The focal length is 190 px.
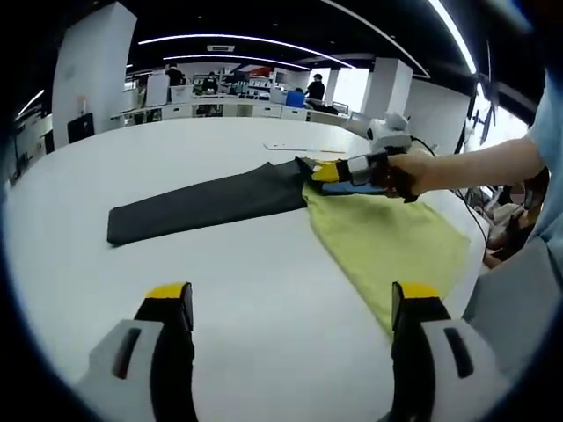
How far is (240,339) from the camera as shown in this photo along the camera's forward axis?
11.8cm

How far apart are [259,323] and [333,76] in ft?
23.009

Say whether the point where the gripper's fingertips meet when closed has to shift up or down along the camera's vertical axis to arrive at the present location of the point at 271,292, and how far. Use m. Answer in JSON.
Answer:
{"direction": "down", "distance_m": 0.031}

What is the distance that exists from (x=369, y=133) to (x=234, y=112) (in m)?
4.411

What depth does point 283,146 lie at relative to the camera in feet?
1.808

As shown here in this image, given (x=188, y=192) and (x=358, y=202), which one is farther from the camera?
(x=358, y=202)

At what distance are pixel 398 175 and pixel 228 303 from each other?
1.011ft

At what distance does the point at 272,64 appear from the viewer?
5321 millimetres

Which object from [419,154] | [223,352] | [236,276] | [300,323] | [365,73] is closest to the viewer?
[223,352]

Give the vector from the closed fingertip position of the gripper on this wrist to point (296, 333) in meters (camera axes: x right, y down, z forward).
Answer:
(0.007, 0.058, 0.007)

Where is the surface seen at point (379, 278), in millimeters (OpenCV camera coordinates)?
(106, 85, 191)

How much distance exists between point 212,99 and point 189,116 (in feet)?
2.402

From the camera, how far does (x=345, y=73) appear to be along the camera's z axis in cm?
473.4

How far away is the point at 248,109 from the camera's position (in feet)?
7.340

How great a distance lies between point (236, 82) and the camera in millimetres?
4603

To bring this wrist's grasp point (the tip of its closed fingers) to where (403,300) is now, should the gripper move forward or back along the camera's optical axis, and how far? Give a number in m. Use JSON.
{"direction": "back", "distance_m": 0.048}

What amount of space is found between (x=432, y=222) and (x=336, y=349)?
357mm

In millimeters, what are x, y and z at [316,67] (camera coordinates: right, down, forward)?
(987, -5293, 5548)

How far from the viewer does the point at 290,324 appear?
13.8 cm

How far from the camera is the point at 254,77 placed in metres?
4.947

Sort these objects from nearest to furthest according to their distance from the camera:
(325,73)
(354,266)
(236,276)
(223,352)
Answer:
(223,352), (236,276), (354,266), (325,73)

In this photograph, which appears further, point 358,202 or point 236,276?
point 358,202

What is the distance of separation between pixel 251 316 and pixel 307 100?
10.234ft

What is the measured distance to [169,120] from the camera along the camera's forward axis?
75.1 cm

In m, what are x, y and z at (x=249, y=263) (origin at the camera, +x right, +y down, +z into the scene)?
(-0.043, 0.060, 0.187)

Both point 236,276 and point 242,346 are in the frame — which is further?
point 236,276

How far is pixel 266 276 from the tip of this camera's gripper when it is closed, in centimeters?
6.1
